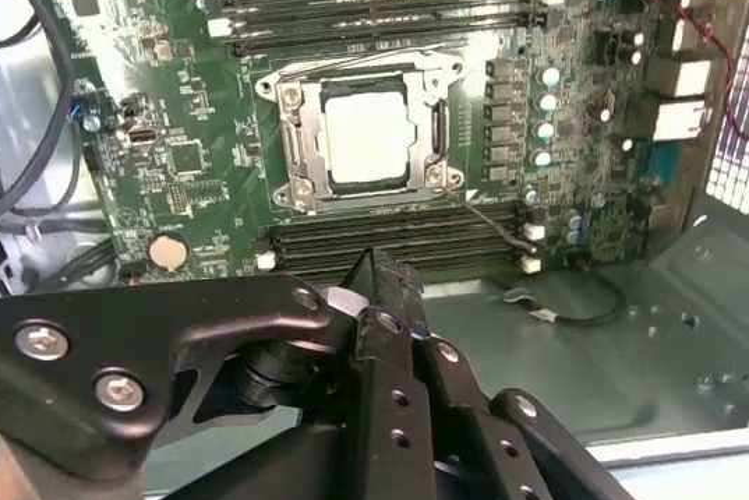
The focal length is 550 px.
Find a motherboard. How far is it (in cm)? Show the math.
Pixel: (473, 127)
Opposite edges: (84, 131), (698, 131)
Apparent span = 698 − 84 = 614 px
True span ≈ 30.4 cm
Depth = focal length × true span / apparent span = 550 × 30.4 / 614 = 27.2 cm
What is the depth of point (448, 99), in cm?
27.9
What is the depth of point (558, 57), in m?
0.274
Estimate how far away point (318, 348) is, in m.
0.114
